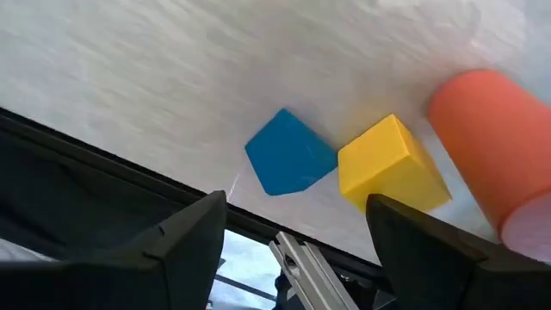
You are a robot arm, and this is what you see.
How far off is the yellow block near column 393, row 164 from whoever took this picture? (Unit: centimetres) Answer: Approximately 9.1 centimetres
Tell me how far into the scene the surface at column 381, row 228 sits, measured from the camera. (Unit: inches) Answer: Approximately 4.0 inches
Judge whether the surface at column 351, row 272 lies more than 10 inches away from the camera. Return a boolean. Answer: False
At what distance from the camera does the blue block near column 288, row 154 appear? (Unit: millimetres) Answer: Approximately 119 millimetres
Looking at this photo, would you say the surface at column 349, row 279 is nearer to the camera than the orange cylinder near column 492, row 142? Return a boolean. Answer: False
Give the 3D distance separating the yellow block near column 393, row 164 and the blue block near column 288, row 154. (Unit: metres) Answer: Approximately 0.043 metres
